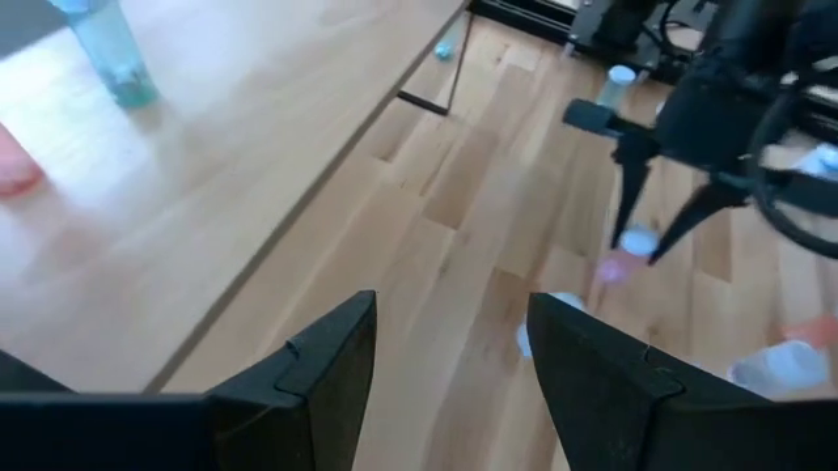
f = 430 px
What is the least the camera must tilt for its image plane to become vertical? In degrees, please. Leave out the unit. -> 56
